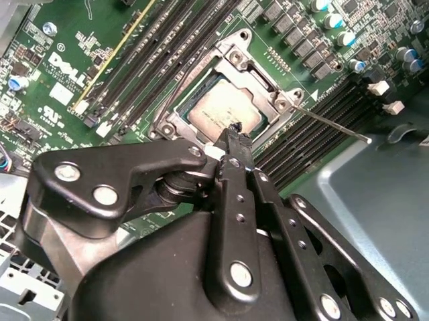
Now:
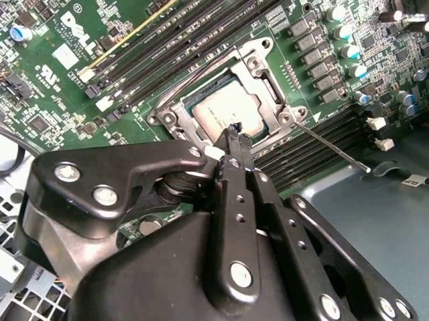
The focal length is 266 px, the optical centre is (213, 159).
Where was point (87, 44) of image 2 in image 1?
[77, 78]
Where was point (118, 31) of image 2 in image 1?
[102, 58]
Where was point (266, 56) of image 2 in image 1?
[247, 47]
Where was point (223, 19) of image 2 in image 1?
[196, 22]
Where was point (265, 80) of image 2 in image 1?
[252, 71]
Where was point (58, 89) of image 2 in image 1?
[62, 125]
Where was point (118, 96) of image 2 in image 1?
[116, 119]
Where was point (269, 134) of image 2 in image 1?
[269, 123]
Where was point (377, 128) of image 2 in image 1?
[380, 93]
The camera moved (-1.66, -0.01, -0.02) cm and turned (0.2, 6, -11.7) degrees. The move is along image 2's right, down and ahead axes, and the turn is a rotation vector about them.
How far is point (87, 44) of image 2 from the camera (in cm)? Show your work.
Match in image 1: (77, 78)
Lens distortion: small
Corrected for the turn = (77, 78) rotated by (-0.2, -6, 11.7) degrees = (61, 44)
Shift in x = 61 - 87 = -26 px
Pixels from centre = 61 - 213 = -152 px
Depth = (focal length · move right - pixels from centre · move ahead) / shift = (266 · (-1.66) - (-152) · (-0.02)) / (-26) = (-441.56 - 3.04) / (-26) = -444.6 / (-26) = 17.1 cm
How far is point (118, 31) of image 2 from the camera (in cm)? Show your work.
Match in image 1: (102, 58)
Lens distortion: small
Corrected for the turn = (102, 58) rotated by (-0.2, -6, 11.7) degrees = (92, 30)
Shift in x = 92 - 118 = -26 px
Pixels from centre = 92 - 213 = -121 px
Depth = (focal length · move right - pixels from centre · move ahead) / shift = (266 · (-1.66) - (-121) · (-0.02)) / (-26) = (-441.56 - 2.42) / (-26) = -443.98 / (-26) = 17.1 cm
